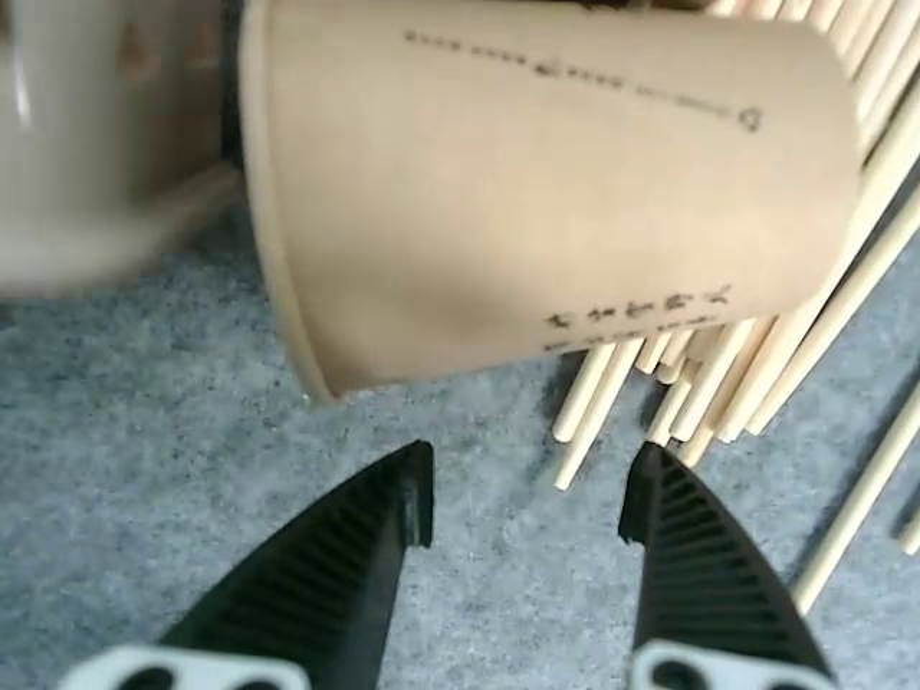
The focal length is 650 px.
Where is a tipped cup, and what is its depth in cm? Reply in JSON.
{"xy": [559, 187], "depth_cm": 9.2}
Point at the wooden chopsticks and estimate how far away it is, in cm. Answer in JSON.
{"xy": [690, 388], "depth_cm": 16.7}
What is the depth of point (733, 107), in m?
0.097
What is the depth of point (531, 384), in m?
0.174
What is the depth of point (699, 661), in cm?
7.2
